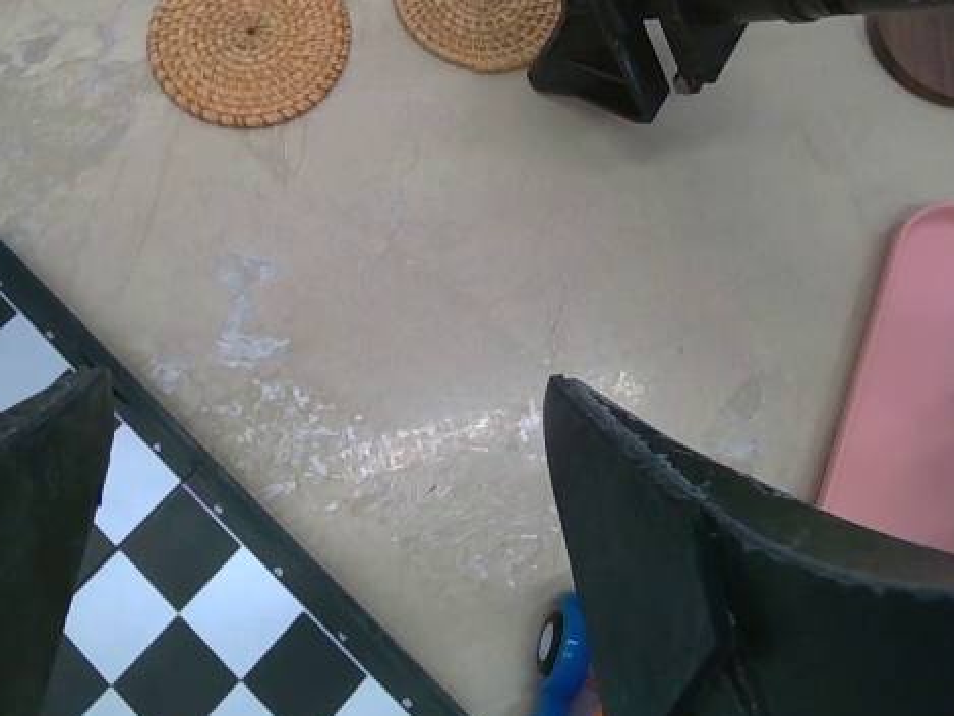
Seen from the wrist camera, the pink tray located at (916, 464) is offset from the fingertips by 259 millimeters right.
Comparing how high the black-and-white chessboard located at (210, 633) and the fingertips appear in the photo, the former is lower.
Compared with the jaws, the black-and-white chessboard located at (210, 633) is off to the left.
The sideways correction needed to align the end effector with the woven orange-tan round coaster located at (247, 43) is 55 millimeters left.
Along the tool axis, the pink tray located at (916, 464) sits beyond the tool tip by 88 millimeters.
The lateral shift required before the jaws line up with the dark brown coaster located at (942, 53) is 323 millimeters right.
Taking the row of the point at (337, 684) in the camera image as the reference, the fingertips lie above it.
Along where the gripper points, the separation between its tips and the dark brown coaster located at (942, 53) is 288 millimeters.
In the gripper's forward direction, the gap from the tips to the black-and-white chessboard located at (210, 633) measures 18 millimeters.
